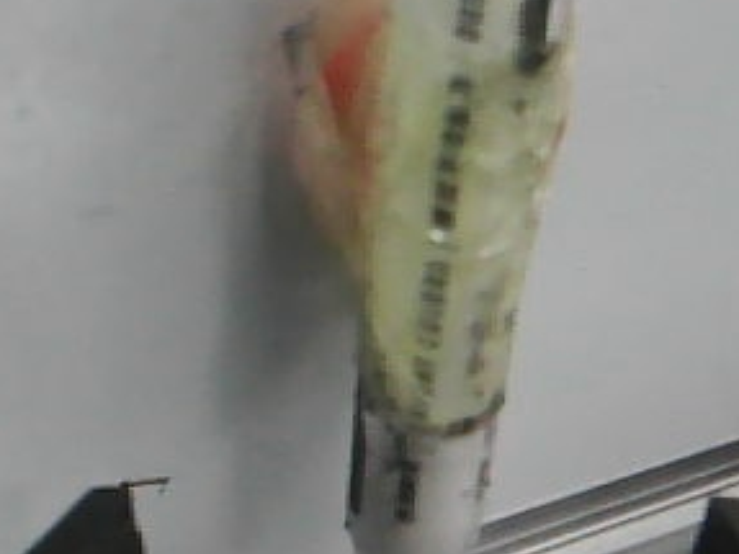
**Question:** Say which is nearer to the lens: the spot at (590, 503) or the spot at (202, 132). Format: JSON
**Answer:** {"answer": "spot at (202, 132)"}

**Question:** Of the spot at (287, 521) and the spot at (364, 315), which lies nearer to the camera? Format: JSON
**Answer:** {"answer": "spot at (364, 315)"}

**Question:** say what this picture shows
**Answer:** A blurry close-up of a long object with a white lower end, a yellowish-green section with dark printing and a reddish-orange patch, against a light grey surface.

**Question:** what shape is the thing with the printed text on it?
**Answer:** It's long and roughly cylindrical, narrowing toward the bottom of the frame.

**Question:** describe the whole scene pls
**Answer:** A long object with yellowish, see-through-looking material and dark printed marks runs from the top of the view down to a white end at the bottom, in front of a plain light grey surface. A metallic-looking strip or edge crosses the lower right, and dark parts, probably the gripper's fingers, show at both bottom corners. The image is blurry, so the printing can't be read.

